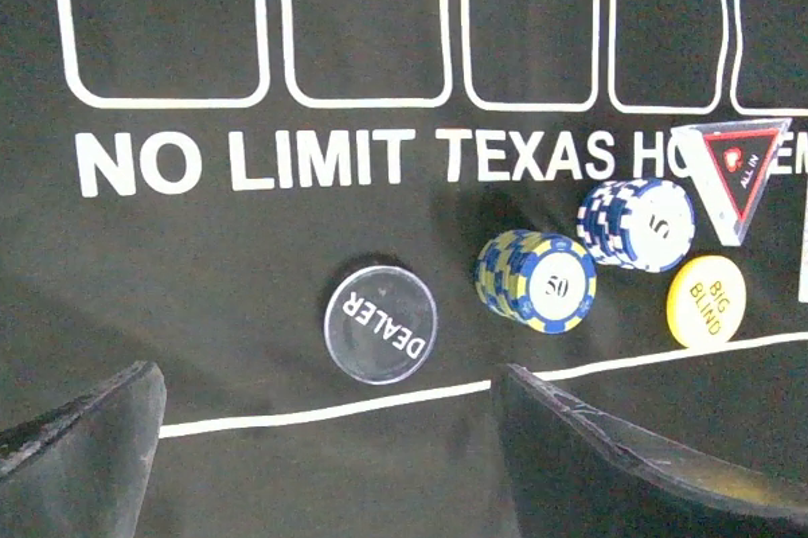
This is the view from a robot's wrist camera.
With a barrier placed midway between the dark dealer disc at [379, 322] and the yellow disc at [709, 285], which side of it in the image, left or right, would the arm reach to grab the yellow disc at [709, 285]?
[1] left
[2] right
[2]
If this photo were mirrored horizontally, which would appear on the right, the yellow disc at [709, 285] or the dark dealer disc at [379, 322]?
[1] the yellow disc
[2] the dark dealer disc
[2]
